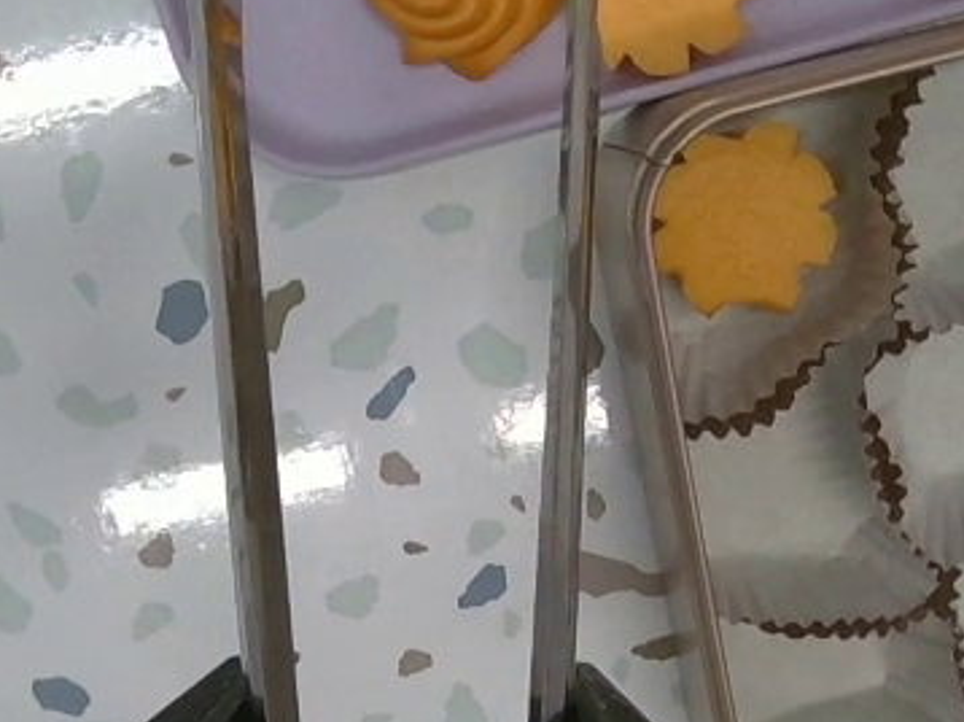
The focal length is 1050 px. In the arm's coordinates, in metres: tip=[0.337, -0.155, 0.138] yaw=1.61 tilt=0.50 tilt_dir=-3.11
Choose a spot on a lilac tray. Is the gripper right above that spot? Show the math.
Lilac tray: pixel (340, 106)
Where the gripper would land: (428, 439)
Error right in the image ≈ -0.020 m
Error up in the image ≈ 0.079 m
Image right, in the arm's axes = (cos(yaw), sin(yaw)) = (cos(1.61), sin(1.61)) = (-0.039, 0.999)
Image up, in the arm's axes = (-sin(yaw), cos(yaw)) = (-0.999, -0.039)
Move = error right · image right + error up · image up = -0.020 · (-0.039, 0.999) + 0.079 · (-0.999, -0.039) = (-0.078, -0.023) m
Target = tip + move = (0.337, -0.155) + (-0.078, -0.023) = (0.259, -0.178) m
Distance to move = √((-0.078)² + (-0.023)²) = 0.081 m
Lined up (within 0.02 m)? 0.081 ≥ 0.02, so no
